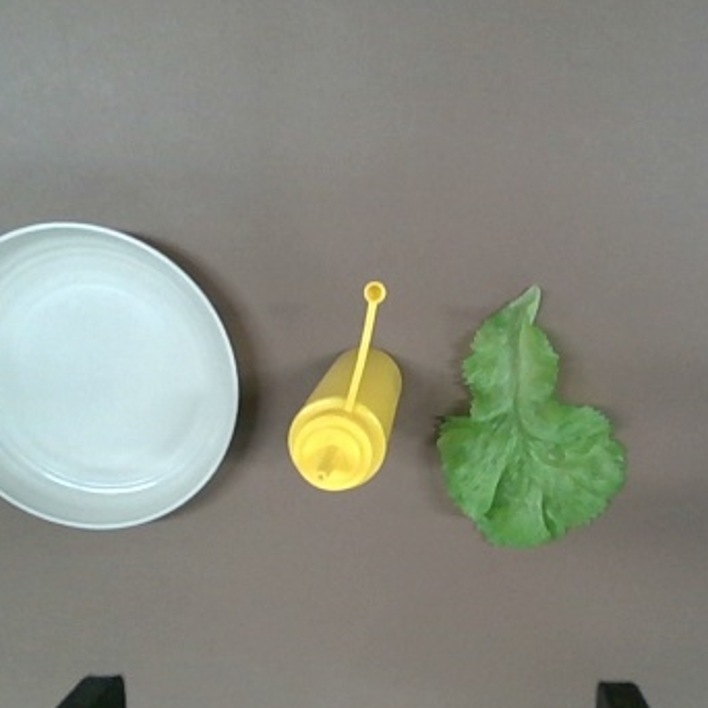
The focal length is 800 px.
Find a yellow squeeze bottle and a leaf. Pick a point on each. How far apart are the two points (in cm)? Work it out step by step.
Yellow squeeze bottle: pixel (340, 431), depth ≈ 37.7 cm
Leaf: pixel (533, 462), depth ≈ 52.4 cm
Offset across the image ≈ 11.3 cm
Depth offset = 52.4 - 37.7 = 14.7 cm
Distance = sqrt(offset across the image^2 + depth offset^2) = sqrt(11.3^2 + 14.7^2) = 18.5 cm
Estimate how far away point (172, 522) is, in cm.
55.6
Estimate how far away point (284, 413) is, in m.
0.53
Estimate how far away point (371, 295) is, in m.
0.38
